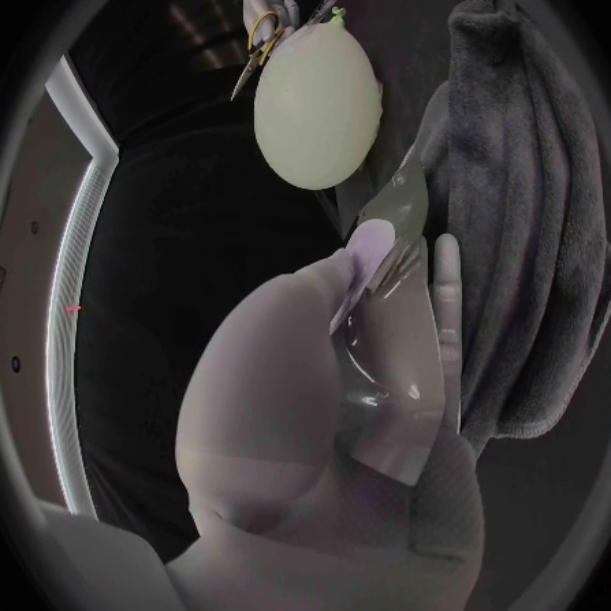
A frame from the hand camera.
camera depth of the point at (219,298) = 69.5 centimetres
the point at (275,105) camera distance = 14.8 centimetres
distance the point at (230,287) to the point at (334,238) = 44.1 centimetres
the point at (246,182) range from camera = 77.6 centimetres
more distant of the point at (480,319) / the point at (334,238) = the point at (334,238)
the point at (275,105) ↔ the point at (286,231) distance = 58.8 centimetres
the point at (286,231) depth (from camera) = 72.9 centimetres
